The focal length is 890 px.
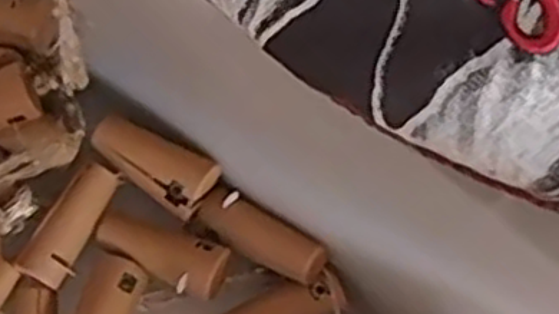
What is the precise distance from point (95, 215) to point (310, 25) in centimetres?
14.5

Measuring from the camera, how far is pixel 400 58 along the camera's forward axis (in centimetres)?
21.4

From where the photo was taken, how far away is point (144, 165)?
334mm

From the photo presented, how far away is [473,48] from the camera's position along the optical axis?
201 millimetres

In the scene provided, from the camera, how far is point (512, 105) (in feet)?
0.669

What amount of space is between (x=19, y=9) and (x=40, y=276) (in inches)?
3.96

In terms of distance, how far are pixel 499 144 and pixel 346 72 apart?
0.133 ft

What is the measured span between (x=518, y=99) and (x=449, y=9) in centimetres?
2.5

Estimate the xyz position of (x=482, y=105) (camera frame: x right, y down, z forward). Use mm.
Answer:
(45, -11, 207)

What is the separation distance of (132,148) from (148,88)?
25mm

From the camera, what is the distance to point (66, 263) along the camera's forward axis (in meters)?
0.327

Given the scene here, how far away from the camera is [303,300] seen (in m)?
0.340

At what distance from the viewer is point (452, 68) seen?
0.206 metres

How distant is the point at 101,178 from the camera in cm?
33.9

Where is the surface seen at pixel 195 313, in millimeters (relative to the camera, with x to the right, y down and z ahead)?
(-34, 62, 351)

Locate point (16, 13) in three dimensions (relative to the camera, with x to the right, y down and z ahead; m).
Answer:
(-0.099, -0.054, 0.328)

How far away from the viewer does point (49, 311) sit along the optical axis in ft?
1.060
